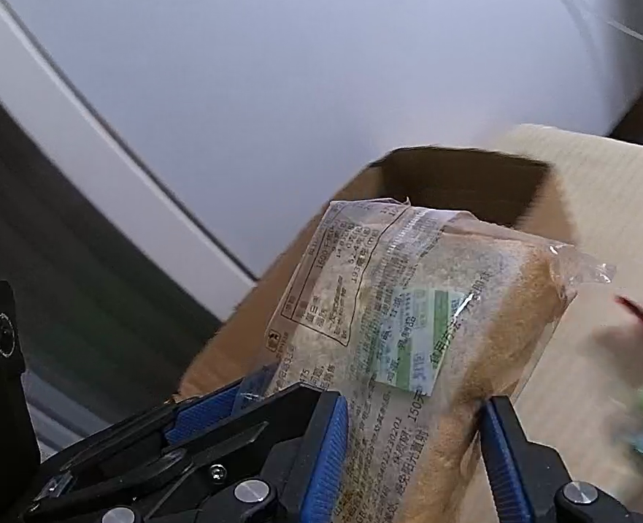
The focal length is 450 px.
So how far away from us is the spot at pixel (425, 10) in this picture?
approximately 13.3 inches
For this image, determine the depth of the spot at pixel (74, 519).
approximately 3.8 inches
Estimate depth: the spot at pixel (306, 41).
approximately 12.2 inches
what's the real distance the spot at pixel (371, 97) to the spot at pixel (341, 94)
approximately 1.1 inches
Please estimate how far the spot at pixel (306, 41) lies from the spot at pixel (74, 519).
approximately 12.6 inches
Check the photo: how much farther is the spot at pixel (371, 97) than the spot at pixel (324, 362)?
approximately 8.4 inches
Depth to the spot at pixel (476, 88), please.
approximately 15.2 inches
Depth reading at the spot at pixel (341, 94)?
approximately 13.3 inches
